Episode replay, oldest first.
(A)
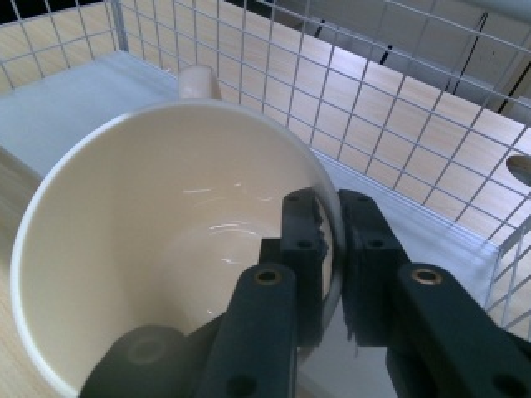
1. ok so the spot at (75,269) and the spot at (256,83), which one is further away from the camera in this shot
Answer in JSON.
{"value": "spot at (256,83)"}
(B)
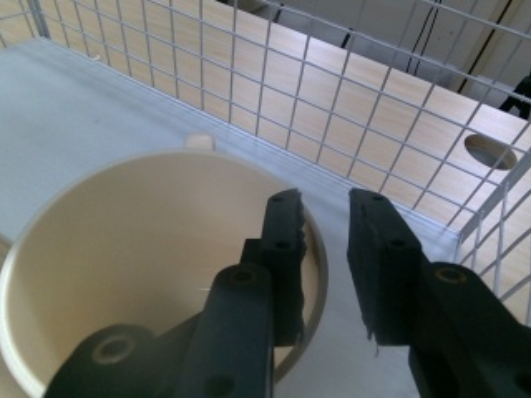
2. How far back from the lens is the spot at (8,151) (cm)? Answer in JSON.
{"value_cm": 24.4}
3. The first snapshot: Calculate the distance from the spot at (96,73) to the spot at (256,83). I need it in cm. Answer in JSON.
{"value_cm": 15.2}
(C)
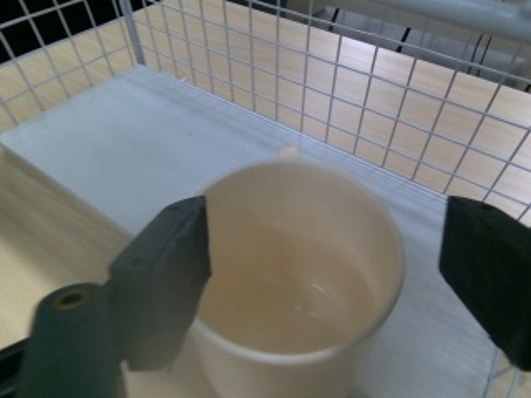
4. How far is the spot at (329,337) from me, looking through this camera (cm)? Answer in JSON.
{"value_cm": 18.9}
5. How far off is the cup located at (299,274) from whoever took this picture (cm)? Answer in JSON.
{"value_cm": 19.9}
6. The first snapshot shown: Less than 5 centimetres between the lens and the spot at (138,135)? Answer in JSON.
{"value": false}
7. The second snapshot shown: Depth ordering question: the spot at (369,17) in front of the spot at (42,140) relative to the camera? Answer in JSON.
{"value": false}
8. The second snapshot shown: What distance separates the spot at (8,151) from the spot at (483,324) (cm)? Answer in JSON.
{"value_cm": 27.9}
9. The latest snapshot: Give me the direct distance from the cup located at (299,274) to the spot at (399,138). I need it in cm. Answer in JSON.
{"value_cm": 18.6}
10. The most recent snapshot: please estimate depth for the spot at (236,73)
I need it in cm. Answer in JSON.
{"value_cm": 40.5}
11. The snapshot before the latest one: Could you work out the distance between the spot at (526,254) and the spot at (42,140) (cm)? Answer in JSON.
{"value_cm": 34.5}
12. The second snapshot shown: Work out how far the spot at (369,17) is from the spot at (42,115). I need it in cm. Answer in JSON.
{"value_cm": 176.5}
